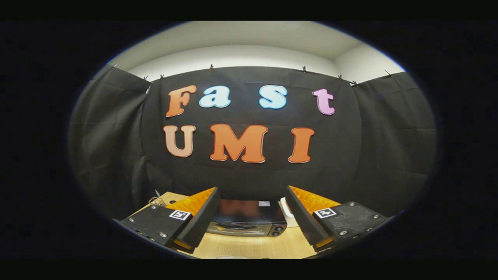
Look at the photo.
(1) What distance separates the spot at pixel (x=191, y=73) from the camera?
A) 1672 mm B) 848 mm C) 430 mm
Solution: B)
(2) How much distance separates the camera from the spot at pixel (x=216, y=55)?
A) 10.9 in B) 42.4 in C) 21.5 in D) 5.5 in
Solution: B)
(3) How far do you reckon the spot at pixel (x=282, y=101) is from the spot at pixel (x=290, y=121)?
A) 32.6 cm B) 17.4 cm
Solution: B)
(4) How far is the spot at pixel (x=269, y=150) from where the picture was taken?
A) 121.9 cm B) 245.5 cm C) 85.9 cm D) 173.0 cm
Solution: C)
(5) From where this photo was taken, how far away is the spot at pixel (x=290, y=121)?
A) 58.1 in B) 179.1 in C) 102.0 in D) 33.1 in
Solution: D)
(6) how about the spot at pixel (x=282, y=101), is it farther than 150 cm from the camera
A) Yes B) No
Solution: B)
